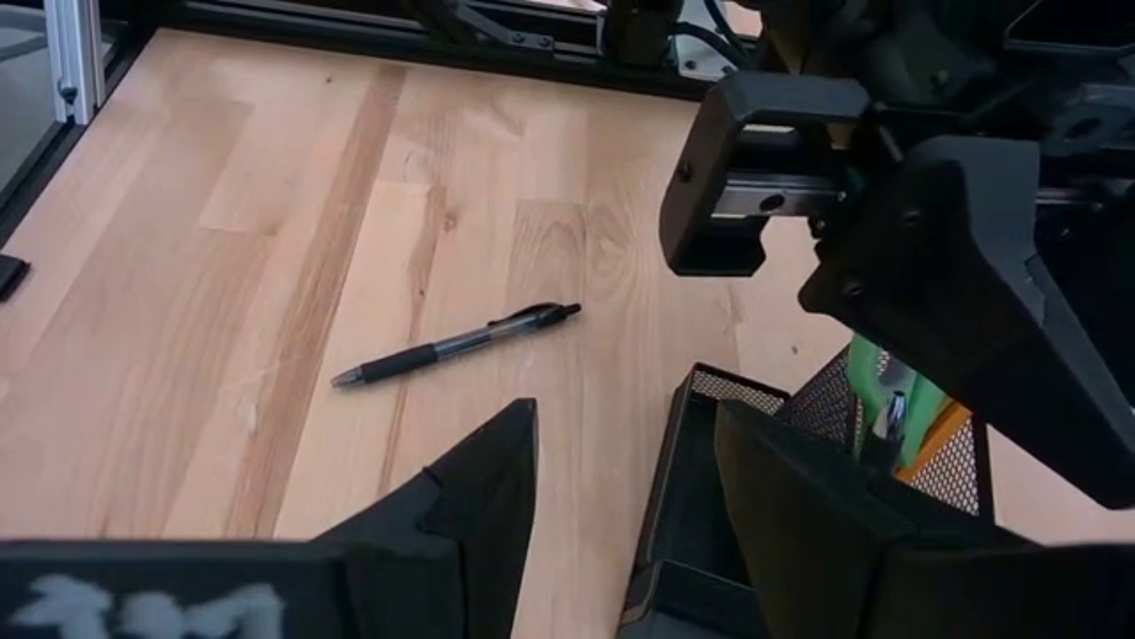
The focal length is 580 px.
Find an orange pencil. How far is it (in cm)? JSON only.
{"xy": [931, 444], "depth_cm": 22.8}
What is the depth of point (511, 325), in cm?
32.5
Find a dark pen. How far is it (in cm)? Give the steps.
Location: (461, 345)
Edges: (334, 385), (578, 303)
Span in the image = √((578 - 334)² + (385 - 303)²) = 257 px
Real span ≈ 14.0 cm
Depth = focal length × real span / span in the image = 580 × 14.0 / 257 = 31.6 cm
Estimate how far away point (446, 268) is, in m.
0.345
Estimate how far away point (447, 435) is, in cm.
29.3
